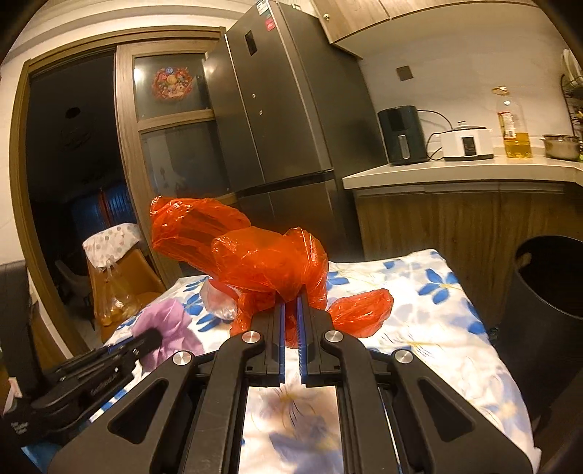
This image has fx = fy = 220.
i need the depth for the red plastic bag near (262, 263)
Roughly is fine.
Approx. 98mm.
camera distance: point (303, 410) less than point (441, 84)?
Yep.
what's the real distance point (441, 84) to the red plastic bag near (262, 263)
Roughly is fine.
Approx. 1408mm.
Nearer to camera: point (361, 246), or point (374, 181)?
Point (374, 181).
Point (303, 410) to point (274, 166), how far? Roughly is fine.
Approx. 981mm.
What's the distance from my viewpoint to point (271, 392)? Roughly is fine.
Approx. 222mm.
how far away is point (274, 166) from the camera in this shot
Roughly is fine.
Approx. 1015mm.
What's the distance from my viewpoint to point (271, 340)? Roughly is fine.
Approx. 77mm.
